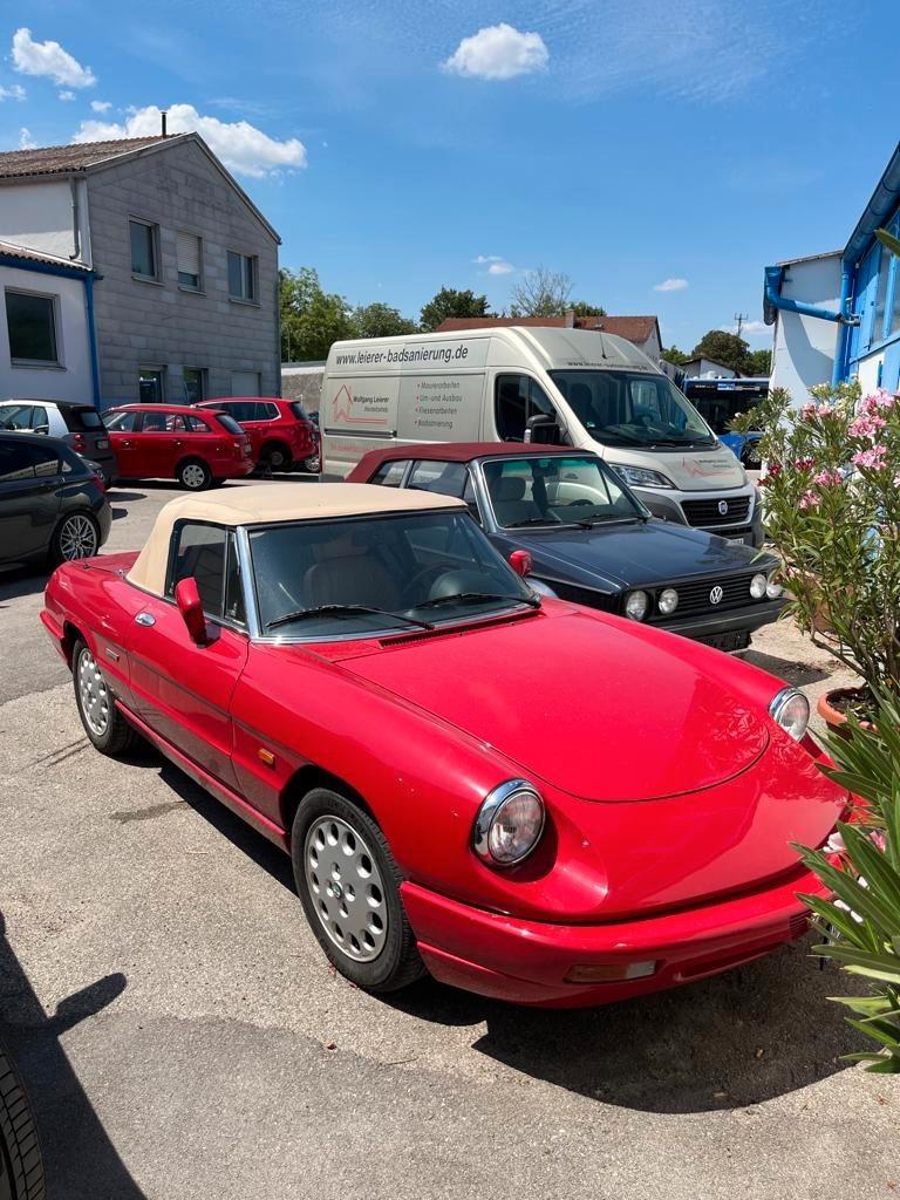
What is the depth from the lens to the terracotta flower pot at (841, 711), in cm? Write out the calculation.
Edge pixels: (816, 709), (874, 709)
Actual size parallel to the image plane ~ 34.5 cm
Size in the image = 874 - 816 = 58 px
Focal length ~ 900 px
Distance = focal length * actual size / size in the image = 900 * 34.5 / 58 = 535.3 cm
